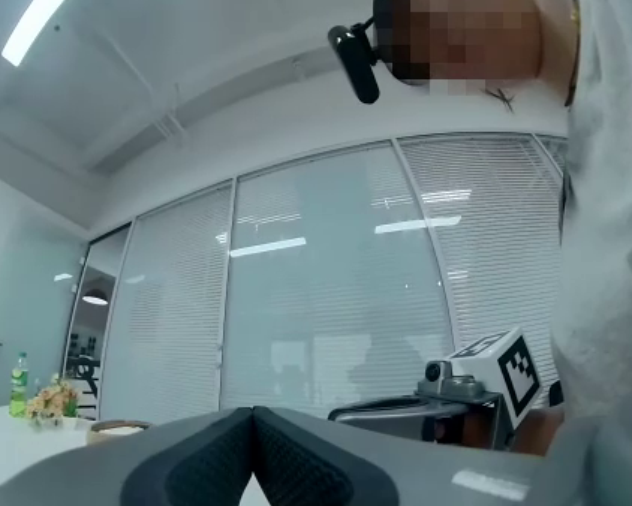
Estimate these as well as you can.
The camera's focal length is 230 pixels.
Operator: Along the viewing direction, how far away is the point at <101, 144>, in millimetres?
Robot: Around 1796 millimetres.
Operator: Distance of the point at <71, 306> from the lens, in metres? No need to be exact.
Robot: Approximately 1.44 metres.
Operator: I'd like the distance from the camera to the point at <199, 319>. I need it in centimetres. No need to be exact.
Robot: 112 centimetres from the camera.
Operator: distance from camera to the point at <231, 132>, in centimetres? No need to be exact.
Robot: Depth: 189 centimetres.
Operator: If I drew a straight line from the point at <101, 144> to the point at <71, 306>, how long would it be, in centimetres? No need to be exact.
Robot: 189 centimetres
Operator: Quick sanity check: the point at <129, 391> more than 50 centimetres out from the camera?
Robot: yep
